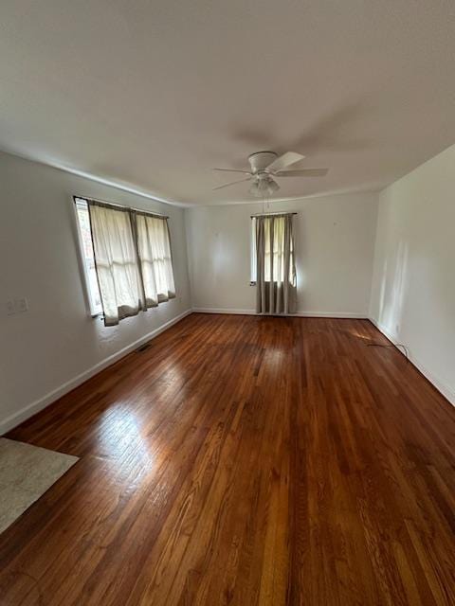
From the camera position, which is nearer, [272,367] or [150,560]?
[150,560]

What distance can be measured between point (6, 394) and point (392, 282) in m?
4.76

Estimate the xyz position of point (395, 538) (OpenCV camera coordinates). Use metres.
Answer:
(0.86, 1.20, 1.24)

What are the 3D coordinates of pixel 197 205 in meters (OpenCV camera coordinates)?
(-0.62, -2.01, 5.05)

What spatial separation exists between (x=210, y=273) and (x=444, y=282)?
398 centimetres

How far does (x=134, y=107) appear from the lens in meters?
1.47

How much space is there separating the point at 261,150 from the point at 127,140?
43.6 inches

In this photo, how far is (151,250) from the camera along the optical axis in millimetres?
3943

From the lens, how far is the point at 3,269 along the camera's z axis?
209cm

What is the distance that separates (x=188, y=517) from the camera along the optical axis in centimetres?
137

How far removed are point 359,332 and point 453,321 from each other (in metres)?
1.90

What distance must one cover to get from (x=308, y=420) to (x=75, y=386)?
2494 millimetres

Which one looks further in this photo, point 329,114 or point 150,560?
point 329,114

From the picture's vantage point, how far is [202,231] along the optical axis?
528 cm

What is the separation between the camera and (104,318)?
302 centimetres

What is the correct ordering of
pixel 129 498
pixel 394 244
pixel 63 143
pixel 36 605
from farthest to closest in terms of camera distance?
pixel 394 244 > pixel 63 143 > pixel 129 498 > pixel 36 605

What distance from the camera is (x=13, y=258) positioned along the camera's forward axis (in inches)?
85.0

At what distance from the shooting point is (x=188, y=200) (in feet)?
14.2

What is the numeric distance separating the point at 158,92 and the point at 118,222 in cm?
216

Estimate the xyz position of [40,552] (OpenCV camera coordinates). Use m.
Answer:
(-0.95, 1.27, 1.24)

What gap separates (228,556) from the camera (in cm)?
120

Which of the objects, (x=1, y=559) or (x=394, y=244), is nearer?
(x=1, y=559)

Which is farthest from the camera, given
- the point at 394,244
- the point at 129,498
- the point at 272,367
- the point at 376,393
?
the point at 394,244
